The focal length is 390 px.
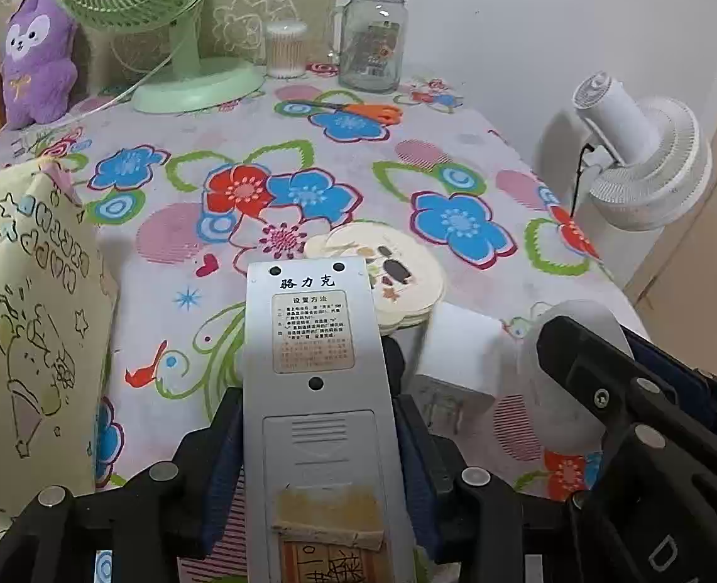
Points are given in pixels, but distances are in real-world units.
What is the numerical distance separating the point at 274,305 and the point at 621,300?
26.0cm

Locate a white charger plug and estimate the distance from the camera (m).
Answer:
(457, 358), 0.170 m

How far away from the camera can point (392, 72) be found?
420mm

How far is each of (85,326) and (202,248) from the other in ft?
0.323

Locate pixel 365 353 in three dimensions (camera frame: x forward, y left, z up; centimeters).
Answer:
(11.8, -0.2, -1.9)

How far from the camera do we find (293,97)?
408mm

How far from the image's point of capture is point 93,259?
0.164m

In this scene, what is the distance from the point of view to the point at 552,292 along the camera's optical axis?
0.241m

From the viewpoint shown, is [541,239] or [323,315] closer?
[323,315]

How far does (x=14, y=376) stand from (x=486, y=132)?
459mm

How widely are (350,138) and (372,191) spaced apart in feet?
0.292

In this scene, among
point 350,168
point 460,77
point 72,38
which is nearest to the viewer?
point 350,168

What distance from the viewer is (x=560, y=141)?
0.703 meters

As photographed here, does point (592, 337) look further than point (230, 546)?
No

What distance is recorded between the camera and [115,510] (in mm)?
61

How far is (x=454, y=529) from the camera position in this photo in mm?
67

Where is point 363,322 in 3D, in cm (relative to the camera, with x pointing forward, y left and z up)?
(12.5, -0.2, -1.0)

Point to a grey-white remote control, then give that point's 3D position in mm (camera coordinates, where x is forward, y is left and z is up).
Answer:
[322,415], at (105, 10, -35)

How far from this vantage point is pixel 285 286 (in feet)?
0.430
